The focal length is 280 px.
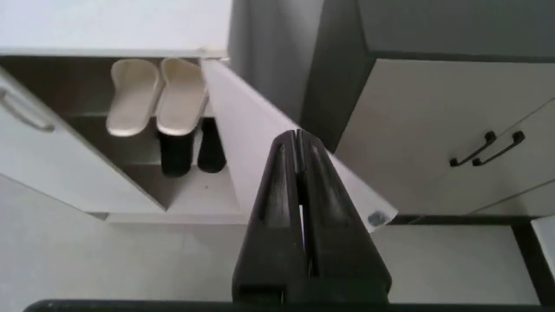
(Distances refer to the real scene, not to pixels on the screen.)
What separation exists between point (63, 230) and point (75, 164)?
61.6cm

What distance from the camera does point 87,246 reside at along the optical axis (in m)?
1.013

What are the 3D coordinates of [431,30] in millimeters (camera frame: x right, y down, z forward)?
(226, -177, 404)

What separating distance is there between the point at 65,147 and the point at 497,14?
2.535 feet

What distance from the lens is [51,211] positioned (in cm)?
106.2

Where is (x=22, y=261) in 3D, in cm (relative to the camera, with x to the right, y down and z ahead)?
(-88.2, 37.8, 98.7)

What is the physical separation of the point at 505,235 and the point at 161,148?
4.308 feet

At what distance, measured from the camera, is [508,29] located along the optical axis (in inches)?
16.32

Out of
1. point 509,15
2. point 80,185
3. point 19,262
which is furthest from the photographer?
point 19,262

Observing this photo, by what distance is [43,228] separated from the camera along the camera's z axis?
3.396 ft

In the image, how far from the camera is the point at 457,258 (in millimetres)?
1073

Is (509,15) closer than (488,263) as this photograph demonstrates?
Yes

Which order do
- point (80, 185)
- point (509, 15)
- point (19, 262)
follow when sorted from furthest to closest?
point (19, 262), point (80, 185), point (509, 15)

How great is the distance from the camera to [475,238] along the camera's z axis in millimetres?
1100

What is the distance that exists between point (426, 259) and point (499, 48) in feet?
3.008

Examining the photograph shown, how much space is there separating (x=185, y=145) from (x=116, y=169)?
18.7 centimetres

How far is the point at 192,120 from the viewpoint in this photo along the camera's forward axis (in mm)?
536

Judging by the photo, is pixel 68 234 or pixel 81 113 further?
pixel 68 234

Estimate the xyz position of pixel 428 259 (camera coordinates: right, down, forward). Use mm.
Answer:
(591, 405, 1072)

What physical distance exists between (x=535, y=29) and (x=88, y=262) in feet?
4.339

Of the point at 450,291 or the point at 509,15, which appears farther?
the point at 450,291

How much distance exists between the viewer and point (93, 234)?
3.380ft

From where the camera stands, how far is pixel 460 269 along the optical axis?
1059 millimetres
